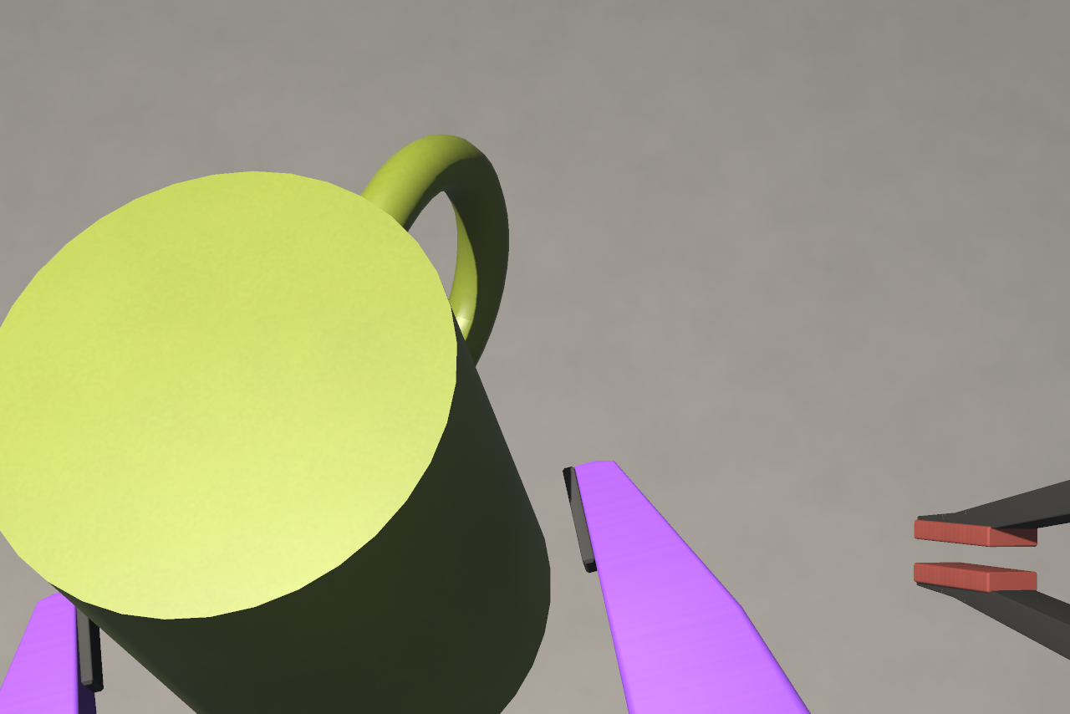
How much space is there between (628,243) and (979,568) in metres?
1.074

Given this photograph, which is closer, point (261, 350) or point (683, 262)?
point (261, 350)

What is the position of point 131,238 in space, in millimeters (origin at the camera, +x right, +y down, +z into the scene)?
(-63, -18, 271)

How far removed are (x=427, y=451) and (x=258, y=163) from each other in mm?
1427

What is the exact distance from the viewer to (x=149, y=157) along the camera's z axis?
5.384ft

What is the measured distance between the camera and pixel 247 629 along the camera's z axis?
9.65 inches

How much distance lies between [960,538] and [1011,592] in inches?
0.90

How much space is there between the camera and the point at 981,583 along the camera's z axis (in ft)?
1.720

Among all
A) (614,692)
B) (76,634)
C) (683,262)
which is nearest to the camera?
(76,634)

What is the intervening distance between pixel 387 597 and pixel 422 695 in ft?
0.131

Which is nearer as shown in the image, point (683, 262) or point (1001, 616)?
point (1001, 616)

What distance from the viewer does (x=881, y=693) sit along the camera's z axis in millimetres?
1401

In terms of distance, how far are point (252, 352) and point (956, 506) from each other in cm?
128.7

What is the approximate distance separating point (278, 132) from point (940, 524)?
3.934 ft

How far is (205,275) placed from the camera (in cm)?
26.6

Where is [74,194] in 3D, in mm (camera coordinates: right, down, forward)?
(-428, -151, 1623)

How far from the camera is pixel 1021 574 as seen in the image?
20.72 inches

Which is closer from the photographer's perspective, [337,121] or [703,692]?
[703,692]

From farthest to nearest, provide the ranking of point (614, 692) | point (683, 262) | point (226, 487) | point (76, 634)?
point (683, 262) > point (614, 692) > point (76, 634) > point (226, 487)

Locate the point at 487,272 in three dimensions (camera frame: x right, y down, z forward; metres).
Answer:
(-0.009, -0.016, 0.334)

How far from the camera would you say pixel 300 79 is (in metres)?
1.681

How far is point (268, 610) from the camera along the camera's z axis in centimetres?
24.1

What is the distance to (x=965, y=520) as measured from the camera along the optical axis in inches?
21.06
